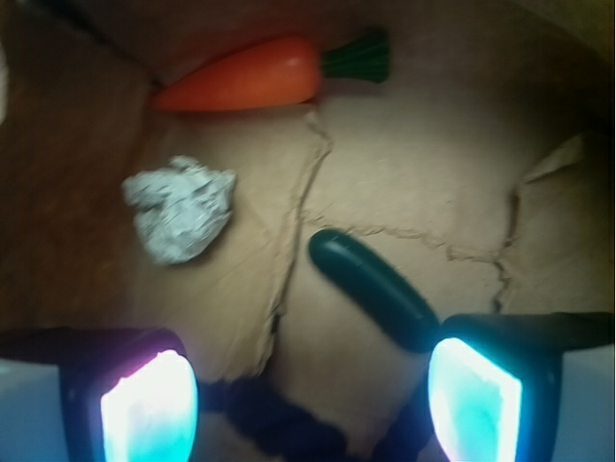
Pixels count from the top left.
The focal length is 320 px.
the point at (527, 226) depth from viewpoint: 16cm.
the point at (526, 217) depth from viewpoint: 16cm.
